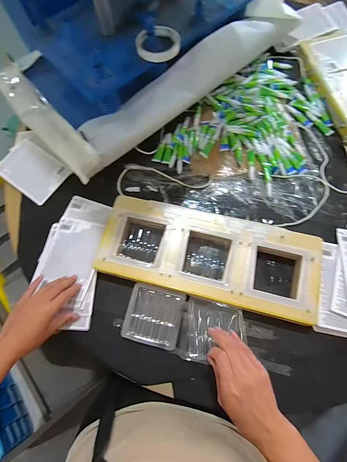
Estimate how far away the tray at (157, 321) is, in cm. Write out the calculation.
Opposite edges: (161, 289), (147, 345)
Actual size ≈ 11.1 cm
Size in the image = √((161 − 147)² + (345 − 289)²) = 58 px
Focal length ≈ 250 px
Distance from the camera = focal length × actual size / size in the image = 250 × 11.1 / 58 = 47.8 cm
